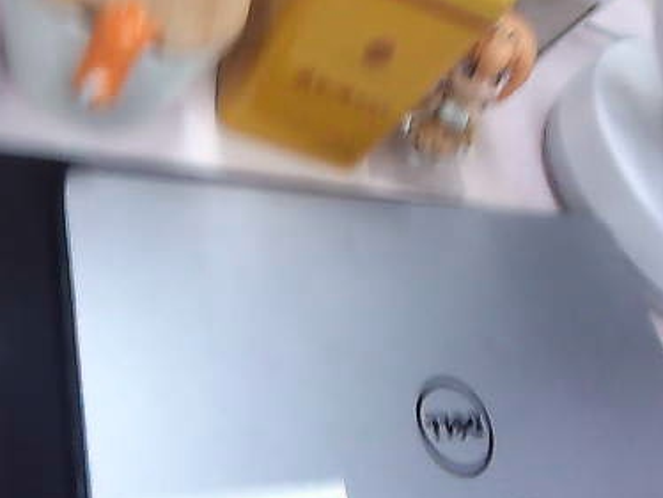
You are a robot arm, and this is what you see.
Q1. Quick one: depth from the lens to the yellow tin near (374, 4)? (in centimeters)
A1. 34.5

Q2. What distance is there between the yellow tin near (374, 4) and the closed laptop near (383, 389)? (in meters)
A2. 0.166

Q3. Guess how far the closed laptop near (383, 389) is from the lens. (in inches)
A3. 14.0

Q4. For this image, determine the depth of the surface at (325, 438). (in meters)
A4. 0.328

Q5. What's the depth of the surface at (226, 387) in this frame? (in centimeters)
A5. 31.4

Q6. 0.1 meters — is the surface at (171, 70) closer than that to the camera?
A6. No.

